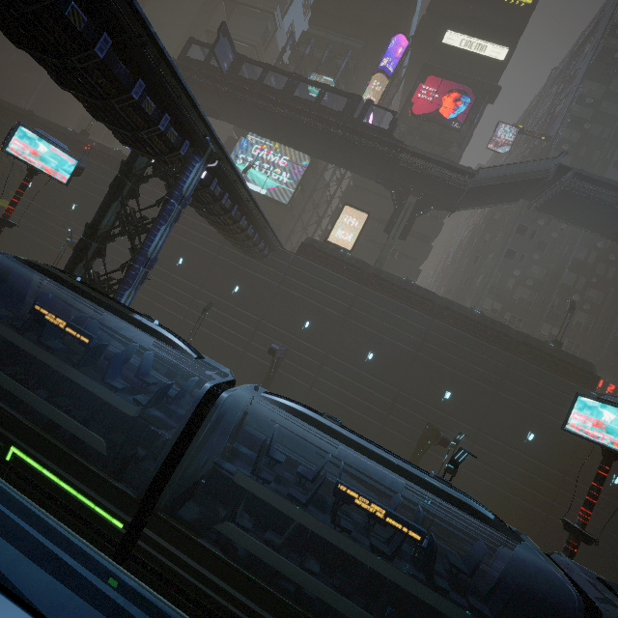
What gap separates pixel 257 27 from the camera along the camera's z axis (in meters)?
47.5

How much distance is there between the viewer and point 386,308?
941 inches

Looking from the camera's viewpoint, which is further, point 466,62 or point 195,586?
point 466,62

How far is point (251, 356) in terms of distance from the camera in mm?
24609

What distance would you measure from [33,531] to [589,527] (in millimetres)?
29572

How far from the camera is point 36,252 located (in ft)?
93.9

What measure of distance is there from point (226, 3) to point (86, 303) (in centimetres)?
5273

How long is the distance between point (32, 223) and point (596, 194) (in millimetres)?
48664

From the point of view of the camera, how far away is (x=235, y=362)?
24.9 meters

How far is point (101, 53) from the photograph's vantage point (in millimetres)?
7891

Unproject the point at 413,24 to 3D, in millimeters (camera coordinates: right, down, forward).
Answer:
(15290, -41500, 45094)

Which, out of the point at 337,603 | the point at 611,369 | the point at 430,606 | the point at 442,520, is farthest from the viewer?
the point at 611,369

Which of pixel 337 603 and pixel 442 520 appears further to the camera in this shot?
pixel 442 520

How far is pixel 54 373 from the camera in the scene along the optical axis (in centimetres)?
935

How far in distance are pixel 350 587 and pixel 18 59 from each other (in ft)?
264

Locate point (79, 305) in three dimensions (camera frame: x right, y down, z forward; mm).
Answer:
(-19494, -287, 26266)

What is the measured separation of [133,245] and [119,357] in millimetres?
6528

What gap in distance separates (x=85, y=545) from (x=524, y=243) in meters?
39.8

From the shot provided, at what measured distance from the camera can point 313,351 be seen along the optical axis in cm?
2408

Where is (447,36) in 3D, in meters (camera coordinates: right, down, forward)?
(16.79, -33.05, 37.44)

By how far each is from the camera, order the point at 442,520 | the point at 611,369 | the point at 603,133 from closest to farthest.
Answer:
the point at 442,520 → the point at 611,369 → the point at 603,133

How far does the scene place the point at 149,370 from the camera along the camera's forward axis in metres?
9.09

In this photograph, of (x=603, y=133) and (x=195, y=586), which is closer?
(x=195, y=586)
